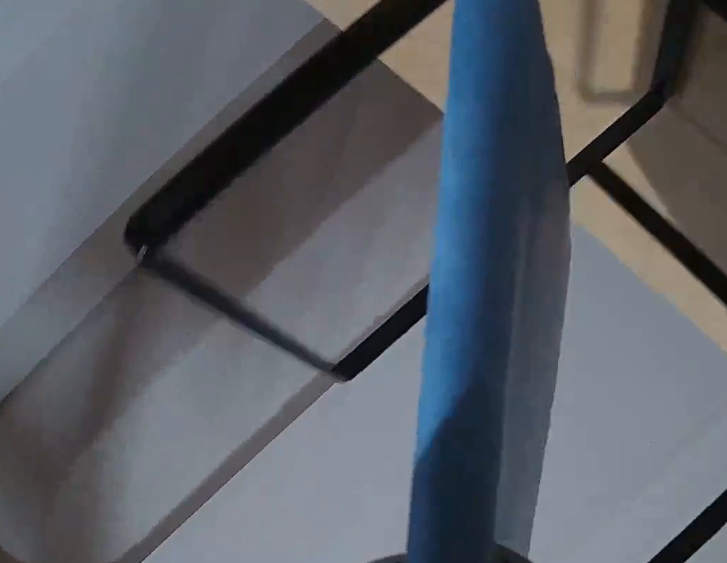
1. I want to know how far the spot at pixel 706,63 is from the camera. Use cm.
approx. 18.8cm
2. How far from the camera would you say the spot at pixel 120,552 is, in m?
approx. 1.577m
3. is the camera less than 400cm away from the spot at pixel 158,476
yes
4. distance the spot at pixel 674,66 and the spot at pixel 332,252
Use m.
approx. 1.514m
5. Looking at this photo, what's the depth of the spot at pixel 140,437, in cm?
approx. 168.9cm
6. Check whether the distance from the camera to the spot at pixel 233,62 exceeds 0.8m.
yes
